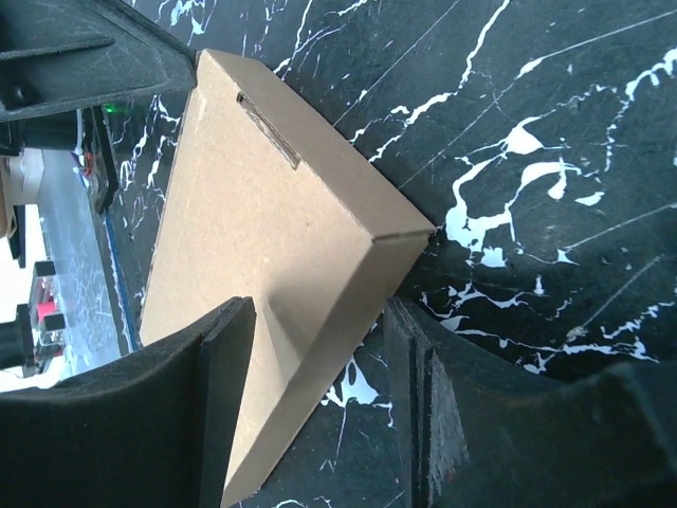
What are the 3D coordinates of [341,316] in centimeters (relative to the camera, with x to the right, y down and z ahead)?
(0.1, 2.0, 14.1)

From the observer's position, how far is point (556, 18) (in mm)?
106

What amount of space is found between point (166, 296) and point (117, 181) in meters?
0.243

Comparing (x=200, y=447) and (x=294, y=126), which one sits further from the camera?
(x=294, y=126)

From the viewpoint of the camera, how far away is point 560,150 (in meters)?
0.108

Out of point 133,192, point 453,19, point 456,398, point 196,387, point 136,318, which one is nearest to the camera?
point 456,398

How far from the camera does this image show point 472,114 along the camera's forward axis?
125 mm

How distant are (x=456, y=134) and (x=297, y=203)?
0.182 ft

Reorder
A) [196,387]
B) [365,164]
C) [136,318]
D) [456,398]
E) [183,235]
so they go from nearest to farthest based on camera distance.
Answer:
[456,398], [196,387], [365,164], [183,235], [136,318]

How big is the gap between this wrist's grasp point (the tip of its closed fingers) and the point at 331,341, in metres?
0.014

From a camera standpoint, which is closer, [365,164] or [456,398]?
[456,398]

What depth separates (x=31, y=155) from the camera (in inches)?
29.45

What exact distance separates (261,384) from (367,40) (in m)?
0.139

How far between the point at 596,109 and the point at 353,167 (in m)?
0.074

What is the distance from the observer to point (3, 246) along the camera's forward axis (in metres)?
1.534

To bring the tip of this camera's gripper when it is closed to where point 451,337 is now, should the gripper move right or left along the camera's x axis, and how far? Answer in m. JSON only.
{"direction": "right", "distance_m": 0.035}

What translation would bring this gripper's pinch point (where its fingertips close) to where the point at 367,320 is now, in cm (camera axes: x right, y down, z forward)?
(1.9, 0.7, 0.8)

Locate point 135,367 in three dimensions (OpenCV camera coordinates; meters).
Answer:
(-0.040, 0.022, 0.081)

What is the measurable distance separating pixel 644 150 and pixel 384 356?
0.348 feet

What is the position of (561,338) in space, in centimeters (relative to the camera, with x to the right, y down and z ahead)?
(6.0, 2.2, 11.2)

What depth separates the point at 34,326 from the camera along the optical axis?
2.950 ft

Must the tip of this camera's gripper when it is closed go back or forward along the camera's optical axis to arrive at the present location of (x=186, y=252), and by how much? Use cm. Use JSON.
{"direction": "forward", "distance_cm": 6.3}

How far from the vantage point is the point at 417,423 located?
0.338ft

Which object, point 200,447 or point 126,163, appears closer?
point 200,447

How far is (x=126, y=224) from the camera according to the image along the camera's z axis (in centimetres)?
40.3

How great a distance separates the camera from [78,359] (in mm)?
686

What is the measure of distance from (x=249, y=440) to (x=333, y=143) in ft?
0.428
